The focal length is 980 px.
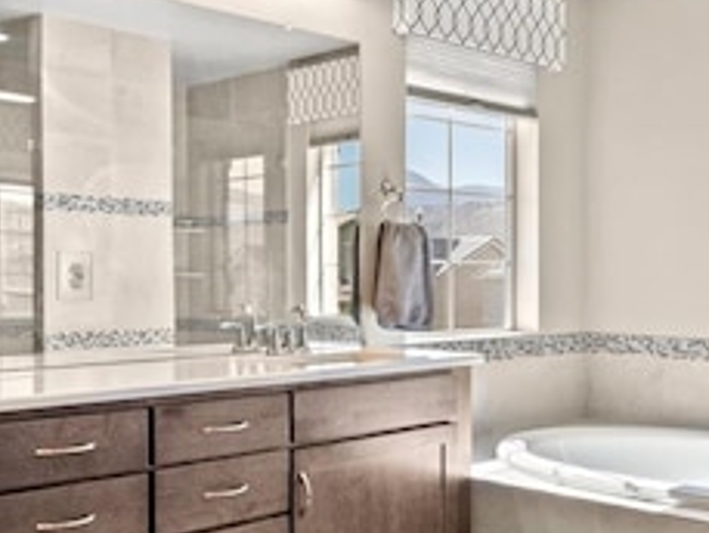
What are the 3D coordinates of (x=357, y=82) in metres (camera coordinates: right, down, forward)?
(0.03, -0.63, 3.43)

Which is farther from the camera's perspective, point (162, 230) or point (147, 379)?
point (162, 230)

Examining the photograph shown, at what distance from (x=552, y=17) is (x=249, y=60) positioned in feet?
4.46

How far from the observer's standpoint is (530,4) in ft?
12.6

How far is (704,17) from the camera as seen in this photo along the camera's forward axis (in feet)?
12.2

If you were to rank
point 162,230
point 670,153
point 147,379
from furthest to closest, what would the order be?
1. point 670,153
2. point 162,230
3. point 147,379

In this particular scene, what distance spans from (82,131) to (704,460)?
232 centimetres

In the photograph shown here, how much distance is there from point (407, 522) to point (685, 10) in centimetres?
229

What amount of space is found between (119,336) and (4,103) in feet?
2.30

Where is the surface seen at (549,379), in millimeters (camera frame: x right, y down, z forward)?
(812, 470, 4017)

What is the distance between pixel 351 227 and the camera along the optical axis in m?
3.45

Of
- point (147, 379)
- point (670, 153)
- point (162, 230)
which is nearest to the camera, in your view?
point (147, 379)

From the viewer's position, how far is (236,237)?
10.7 feet

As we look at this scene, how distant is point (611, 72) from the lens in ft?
13.4

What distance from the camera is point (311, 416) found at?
108 inches

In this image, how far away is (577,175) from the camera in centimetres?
419

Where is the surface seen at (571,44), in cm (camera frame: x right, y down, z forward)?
(94, -97, 416)

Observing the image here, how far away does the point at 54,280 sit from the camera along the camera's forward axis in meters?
2.94

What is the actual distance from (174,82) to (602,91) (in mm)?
1887

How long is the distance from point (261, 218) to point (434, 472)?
984 mm

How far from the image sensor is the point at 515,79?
3.95m
